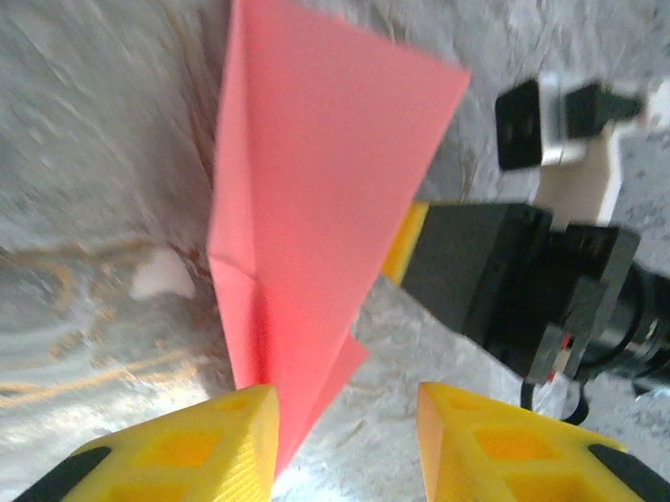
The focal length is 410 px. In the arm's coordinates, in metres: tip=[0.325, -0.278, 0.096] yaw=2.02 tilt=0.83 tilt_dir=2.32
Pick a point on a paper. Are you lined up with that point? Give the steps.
Paper: pixel (336, 114)
Going straight down, the gripper lands at: (186, 314)
Error right in the image ≈ 0.034 m
Error up in the image ≈ 0.068 m
Image right, in the arm's axes = (cos(yaw), sin(yaw)) = (cos(2.02), sin(2.02)) = (-0.434, 0.901)
Image up, in the arm's axes = (-sin(yaw), cos(yaw)) = (-0.901, -0.434)
Move = error right × image right + error up × image up = 0.034 × (-0.434, 0.901) + 0.068 × (-0.901, -0.434) = (-0.076, 0.001) m
Target = tip + move = (0.325, -0.278) + (-0.076, 0.001) = (0.249, -0.277) m
Distance to move = √((-0.076)² + 0.001²) = 0.076 m
Lined up (within 0.02 m)? 0.076 ≥ 0.02, so no
